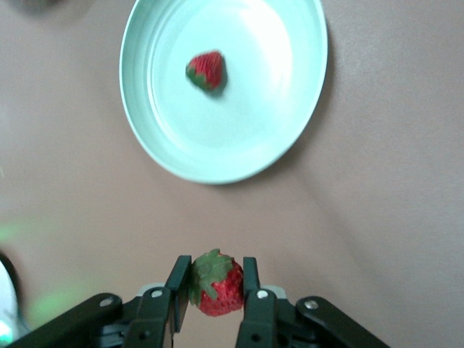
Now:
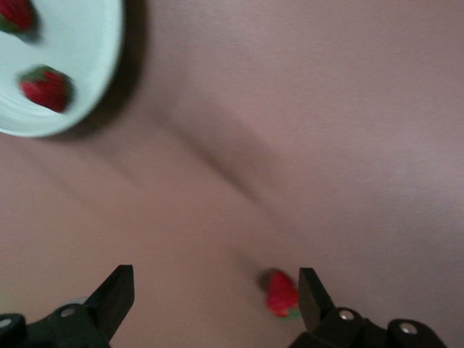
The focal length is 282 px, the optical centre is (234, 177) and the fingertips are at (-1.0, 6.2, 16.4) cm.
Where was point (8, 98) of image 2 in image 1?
[171, 134]
